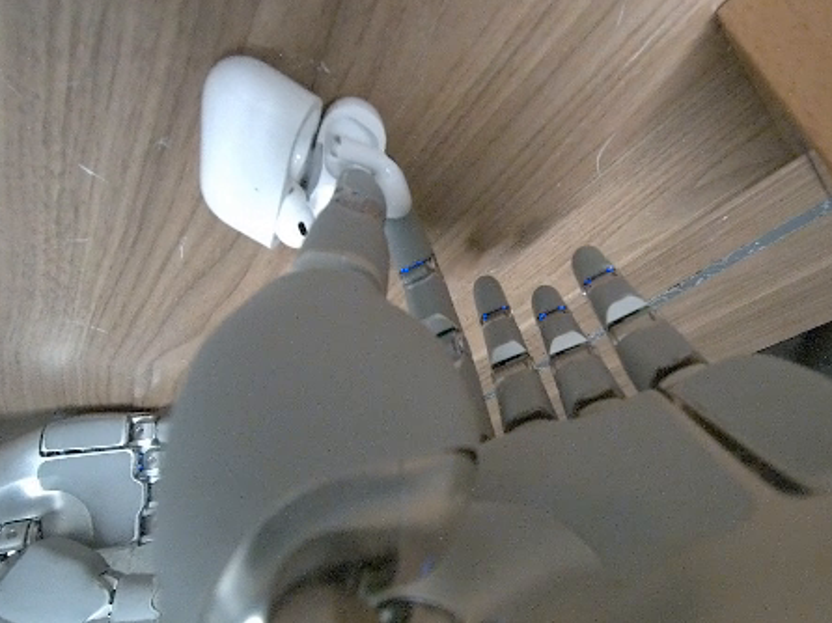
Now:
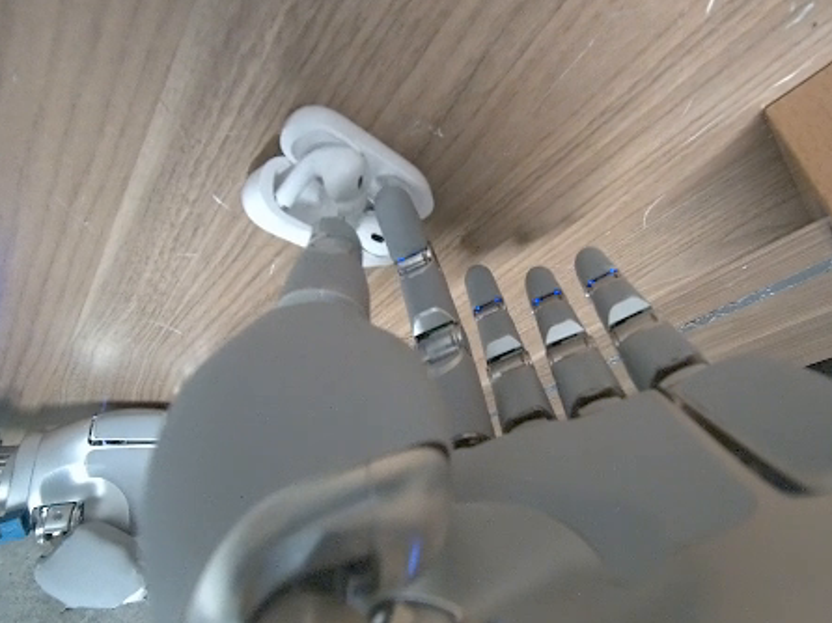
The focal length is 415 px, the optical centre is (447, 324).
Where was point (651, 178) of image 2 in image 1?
[595, 112]
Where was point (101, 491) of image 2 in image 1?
[60, 504]
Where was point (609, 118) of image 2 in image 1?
[527, 35]
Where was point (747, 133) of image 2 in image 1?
[700, 45]
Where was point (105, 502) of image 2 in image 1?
[64, 516]
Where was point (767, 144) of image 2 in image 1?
[728, 59]
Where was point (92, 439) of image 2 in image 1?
[44, 450]
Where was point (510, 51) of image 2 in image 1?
out of view
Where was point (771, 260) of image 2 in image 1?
[754, 207]
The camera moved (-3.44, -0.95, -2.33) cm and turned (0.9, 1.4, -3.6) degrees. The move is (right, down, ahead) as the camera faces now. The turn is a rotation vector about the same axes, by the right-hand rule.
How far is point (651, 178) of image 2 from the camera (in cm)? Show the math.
Same point in image 1: (595, 112)
Lens distortion: small, but non-square pixels can throw off triangulation
Estimated depth ≈ 19.1 cm
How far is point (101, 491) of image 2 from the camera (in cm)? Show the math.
Same point in image 1: (60, 504)
Lens distortion: small, but non-square pixels can throw off triangulation
Estimated depth ≈ 30.0 cm
